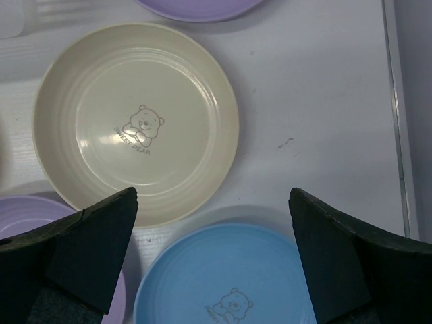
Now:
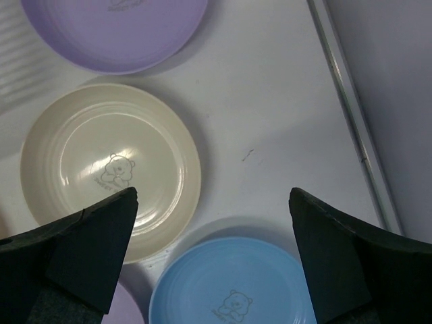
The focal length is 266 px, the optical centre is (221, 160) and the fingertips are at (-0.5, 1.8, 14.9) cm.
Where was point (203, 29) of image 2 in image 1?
[271, 1]
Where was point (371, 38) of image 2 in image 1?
out of view
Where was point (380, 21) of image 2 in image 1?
out of view
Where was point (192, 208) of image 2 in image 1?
[215, 186]
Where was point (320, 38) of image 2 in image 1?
[387, 52]
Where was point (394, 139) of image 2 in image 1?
out of view
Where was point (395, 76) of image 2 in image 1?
out of view
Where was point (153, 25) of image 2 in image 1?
out of view
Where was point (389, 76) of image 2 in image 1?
out of view
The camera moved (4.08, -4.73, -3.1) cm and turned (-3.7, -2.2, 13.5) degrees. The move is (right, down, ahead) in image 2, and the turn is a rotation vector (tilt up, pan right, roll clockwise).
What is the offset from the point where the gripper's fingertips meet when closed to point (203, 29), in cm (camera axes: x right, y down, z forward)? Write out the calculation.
In image 1: (271, 1)
Lens distortion: small
Corrected for the turn = (271, 1) rotated by (3.7, 2.2, -13.5) degrees = (241, -33)
Shift in y = -33 − 29 = -62 px
Pixels from centre = -33 − 160 = -193 px
Depth = (focal length × move down − pixels from centre × move ahead) ÷ shift = (266 × (-4.73) − (-193) × (-3.1)) ÷ (-62) = (-1258.18 − 598.3) ÷ (-62) = -1856.48 ÷ (-62) = 29.9 cm
Right of the camera = (x − centre x) × depth ÷ focal length = (203 − 221) × 29.9 ÷ 266 = -2.0 cm
Down from the camera = (y − centre y) × depth ÷ focal length = (29 − 160) × 29.9 ÷ 266 = -14.7 cm
Offset = (right, down, depth) − fingertips = (-2.0, -14.7, 29.9) − (-0.5, 1.8, 14.9) = (-1.5, -16.5, 15.0) cm
Between the fingers? no
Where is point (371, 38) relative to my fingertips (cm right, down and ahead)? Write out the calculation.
In image 1: out of view, so can't triangulate
Estimated depth ≈ 28.8 cm
Right of the camera ≈ 16.5 cm
Down from the camera ≈ -13.4 cm
Offset = (right, down, depth) − fingertips = (16.5, -13.4, 28.8) − (-0.5, 1.8, 14.9) = (17.0, -15.2, 13.9) cm
Between the fingers? no
